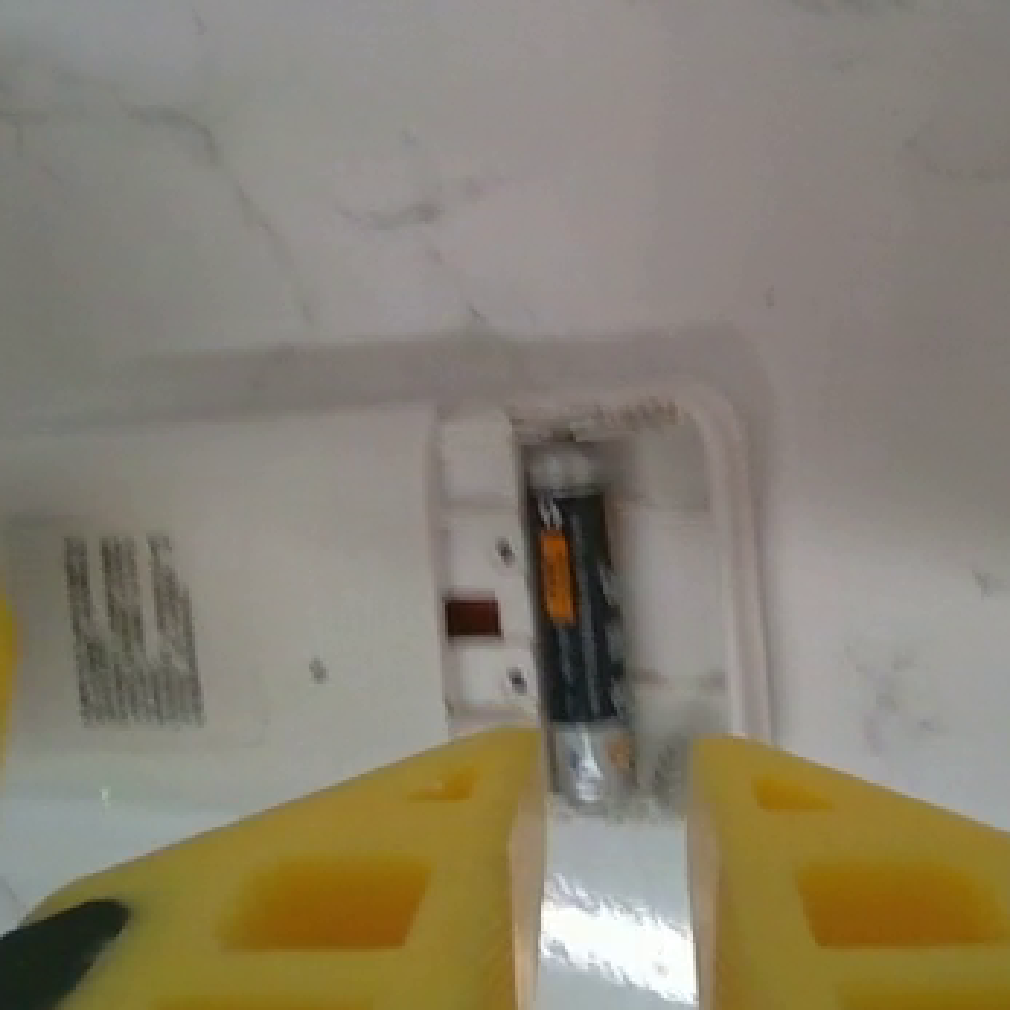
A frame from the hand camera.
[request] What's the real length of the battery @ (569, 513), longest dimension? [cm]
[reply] roughly 4.4 centimeters
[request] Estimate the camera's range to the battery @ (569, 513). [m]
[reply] roughly 0.137 meters
